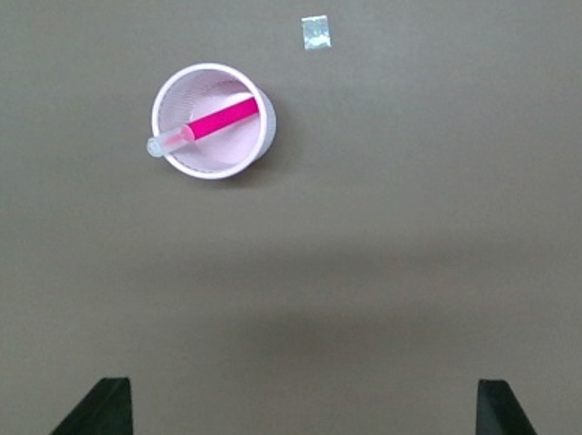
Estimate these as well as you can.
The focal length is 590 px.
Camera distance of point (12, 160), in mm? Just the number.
577
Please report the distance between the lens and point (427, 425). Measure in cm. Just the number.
59
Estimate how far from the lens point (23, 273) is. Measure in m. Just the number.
0.60
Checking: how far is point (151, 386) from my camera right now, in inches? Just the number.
24
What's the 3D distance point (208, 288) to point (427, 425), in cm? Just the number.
26
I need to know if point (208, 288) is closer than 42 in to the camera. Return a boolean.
True
